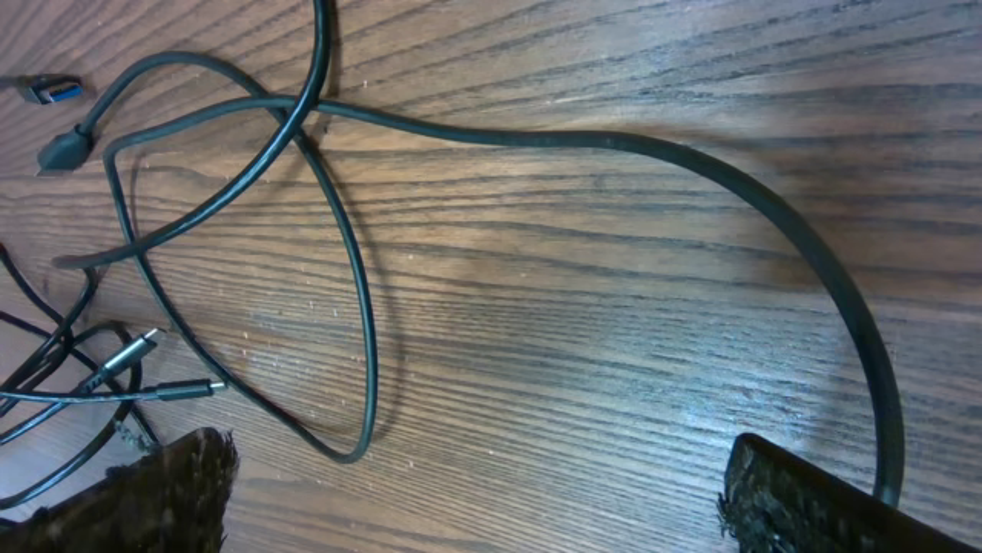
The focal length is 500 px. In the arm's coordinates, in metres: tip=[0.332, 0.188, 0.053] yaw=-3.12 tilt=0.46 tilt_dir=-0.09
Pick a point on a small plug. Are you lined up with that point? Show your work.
Small plug: at (63, 155)
Going straight down, the gripper lands at: (581, 322)
Offset right in the picture ≈ -0.259 m
Offset up in the picture ≈ 0.031 m
Picture right, in the arm's axes = (cos(yaw), sin(yaw)) = (cos(-3.12), sin(-3.12)) = (-1.000, -0.022)
Picture up, in the arm's axes = (-sin(yaw), cos(yaw)) = (0.022, -1.000)
Move = offset right × picture right + offset up × picture up = -0.259 × (-1.000, -0.022) + 0.031 × (0.022, -1.000) = (0.260, -0.025) m
Target = tip + move = (0.332, 0.188) + (0.260, -0.025) = (0.592, 0.163) m
Length of the move = √(0.260² + (-0.025)²) = 0.261 m
Lined up (within 0.02 m)? 0.261 ≥ 0.02, so no
